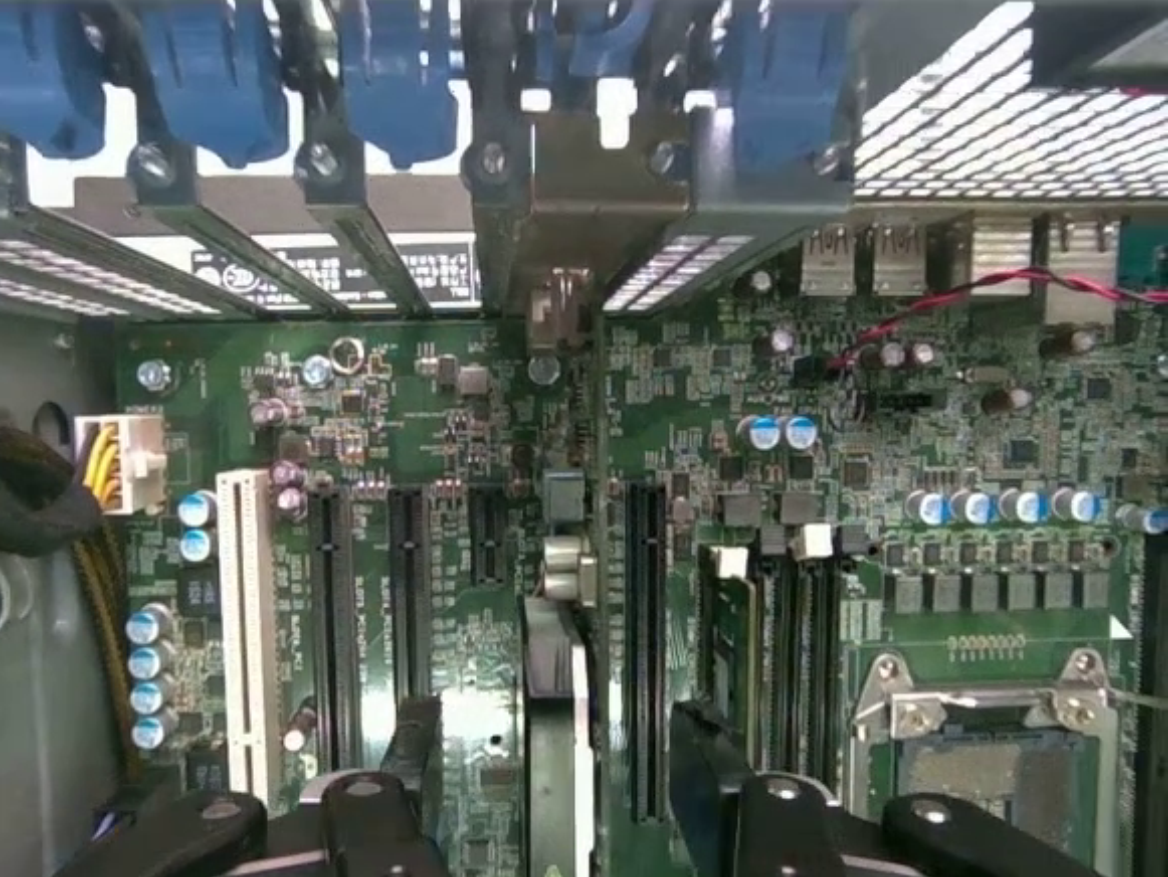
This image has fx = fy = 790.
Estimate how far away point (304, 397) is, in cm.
20.4
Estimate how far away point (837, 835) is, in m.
0.10
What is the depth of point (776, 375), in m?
0.21
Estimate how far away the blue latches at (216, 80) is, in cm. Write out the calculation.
True span ≈ 1.3 cm
Endpoints: (157, 93), (277, 67)
Span in the image = √((277 - 157)² + (93 - 67)²) = 123 px
Depth = focal length · true span / span in the image = 790 · 1.3 / 123 = 8.3 cm
